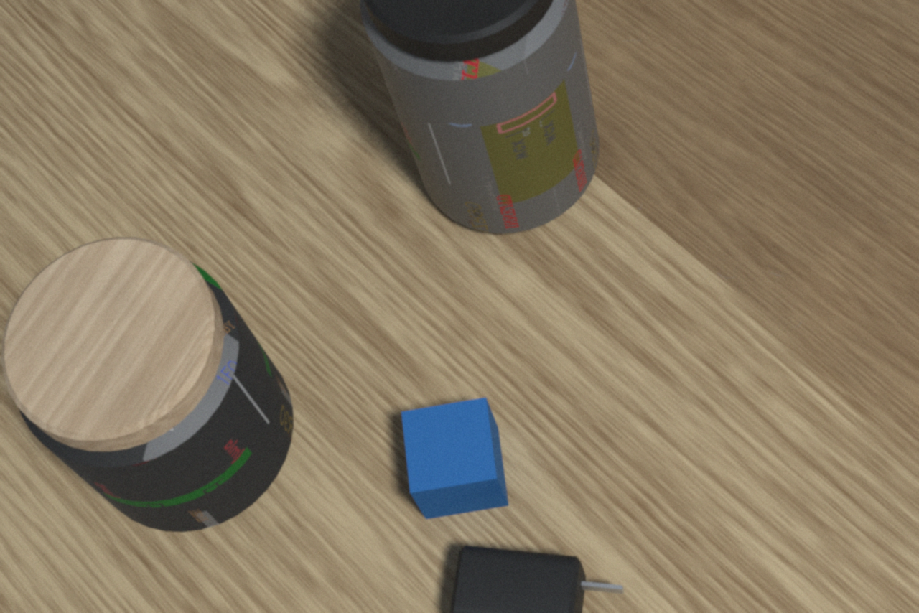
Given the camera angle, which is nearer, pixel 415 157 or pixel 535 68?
pixel 535 68

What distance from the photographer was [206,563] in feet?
2.08

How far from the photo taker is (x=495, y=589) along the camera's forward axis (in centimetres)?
58.3

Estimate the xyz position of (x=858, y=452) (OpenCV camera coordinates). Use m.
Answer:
(0.149, 0.055, 0.611)

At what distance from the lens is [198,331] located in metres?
0.56

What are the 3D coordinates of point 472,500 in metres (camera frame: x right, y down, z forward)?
(0.005, 0.073, 0.615)

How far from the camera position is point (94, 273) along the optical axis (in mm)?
577

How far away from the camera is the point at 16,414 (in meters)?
0.68

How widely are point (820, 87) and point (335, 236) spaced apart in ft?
0.69

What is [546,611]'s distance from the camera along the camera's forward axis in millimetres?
577

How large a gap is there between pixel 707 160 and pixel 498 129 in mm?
119

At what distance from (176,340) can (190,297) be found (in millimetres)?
16

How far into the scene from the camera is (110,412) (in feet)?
1.81

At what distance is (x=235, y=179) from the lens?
706mm

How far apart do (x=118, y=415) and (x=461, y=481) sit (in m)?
0.13

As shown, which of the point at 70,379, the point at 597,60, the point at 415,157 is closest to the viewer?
the point at 70,379

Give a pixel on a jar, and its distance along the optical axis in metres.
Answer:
(148, 384), 0.555 metres

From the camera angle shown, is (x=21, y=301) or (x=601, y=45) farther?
(x=601, y=45)
